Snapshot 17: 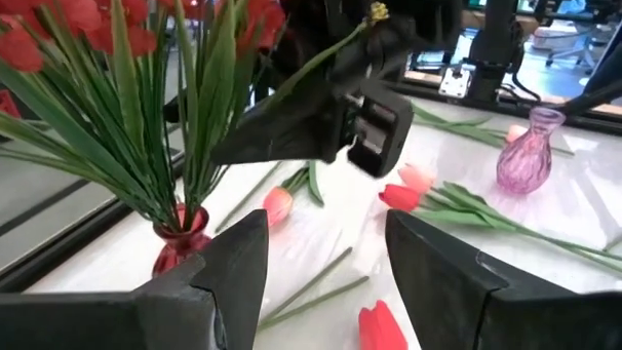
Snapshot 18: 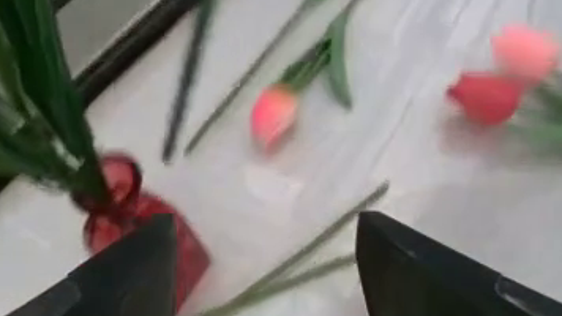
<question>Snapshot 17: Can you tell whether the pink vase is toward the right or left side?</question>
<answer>Right.</answer>
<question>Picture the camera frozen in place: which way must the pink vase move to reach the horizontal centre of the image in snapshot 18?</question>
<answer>Right.</answer>
